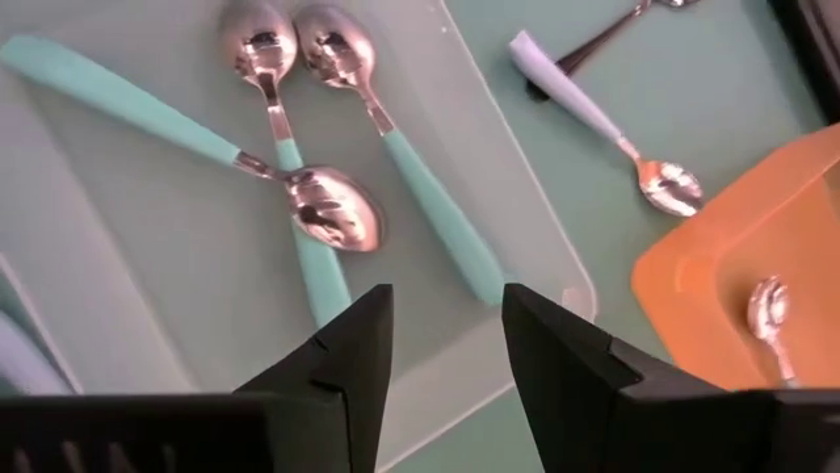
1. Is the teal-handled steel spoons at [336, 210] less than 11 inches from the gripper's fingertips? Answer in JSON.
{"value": true}
